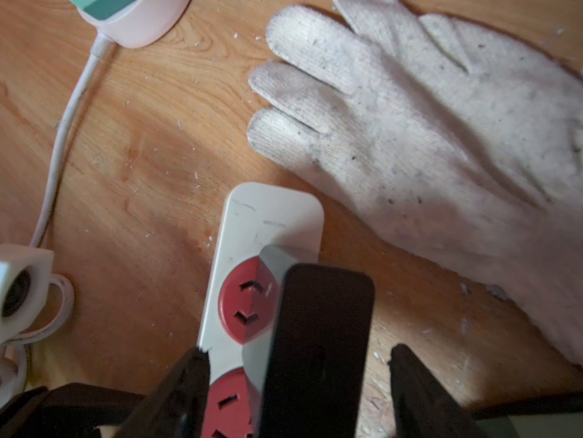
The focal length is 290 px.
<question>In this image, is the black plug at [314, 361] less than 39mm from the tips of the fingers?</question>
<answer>Yep.</answer>
